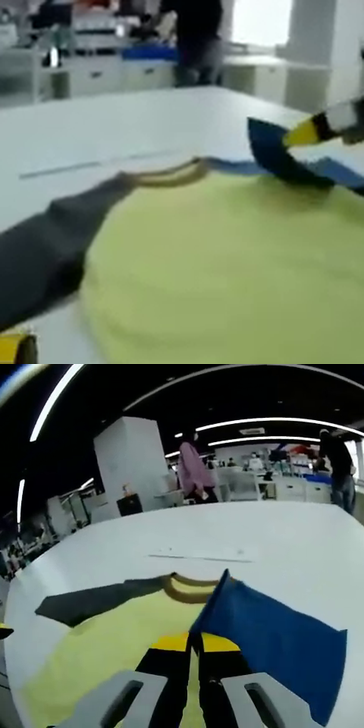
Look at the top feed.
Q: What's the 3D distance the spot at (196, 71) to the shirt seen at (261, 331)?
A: approx 244.6 cm
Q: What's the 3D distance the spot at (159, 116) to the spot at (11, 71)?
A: approx 169.0 cm
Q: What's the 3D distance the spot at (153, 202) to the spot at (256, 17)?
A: approx 540.2 cm
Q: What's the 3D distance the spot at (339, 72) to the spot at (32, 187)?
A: approx 432.5 cm
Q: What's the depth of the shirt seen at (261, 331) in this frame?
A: Around 22.4 cm.
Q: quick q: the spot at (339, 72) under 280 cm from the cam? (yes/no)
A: no
